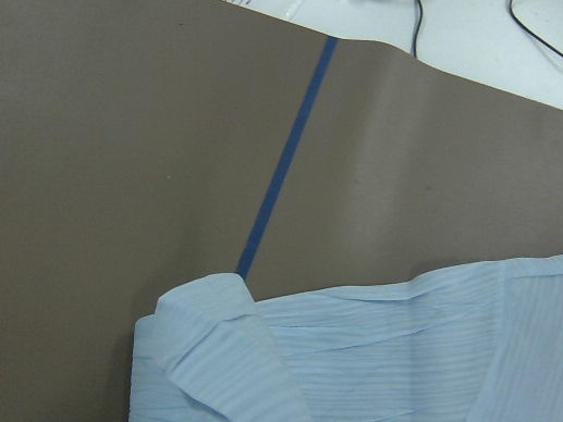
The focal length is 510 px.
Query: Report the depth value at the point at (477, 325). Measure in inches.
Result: That's 15 in.
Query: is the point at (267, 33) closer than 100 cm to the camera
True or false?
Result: true
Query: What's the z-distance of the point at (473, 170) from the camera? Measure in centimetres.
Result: It's about 44 cm away.
